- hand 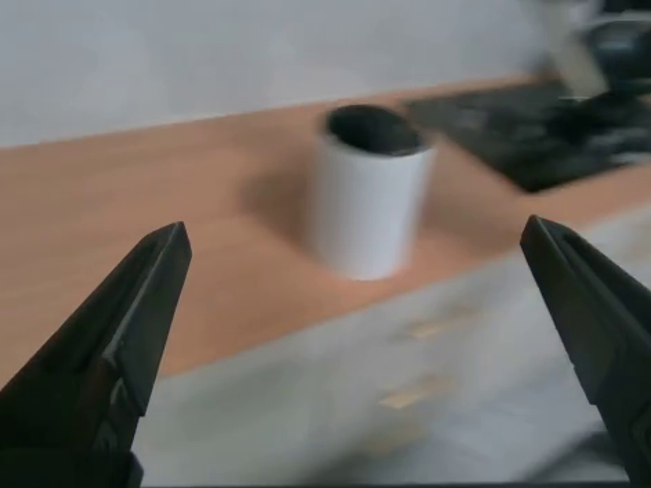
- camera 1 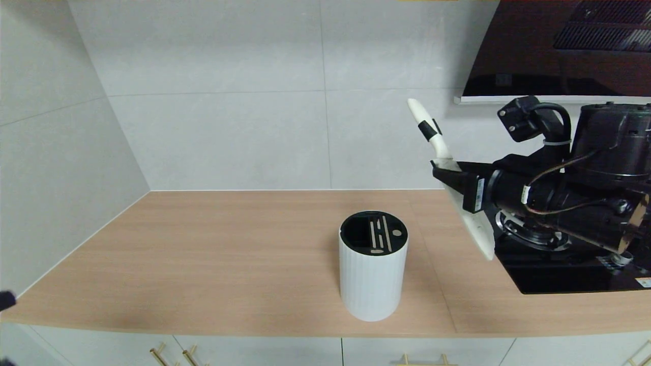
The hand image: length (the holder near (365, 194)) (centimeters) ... 23.1
